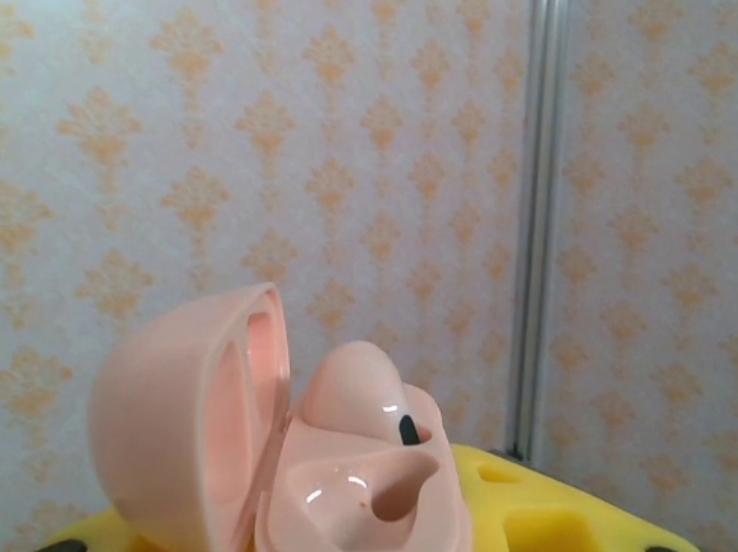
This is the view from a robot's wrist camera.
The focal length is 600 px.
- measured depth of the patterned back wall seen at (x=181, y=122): 46.7 cm
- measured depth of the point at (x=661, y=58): 67.6 cm
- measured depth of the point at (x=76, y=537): 6.5 cm
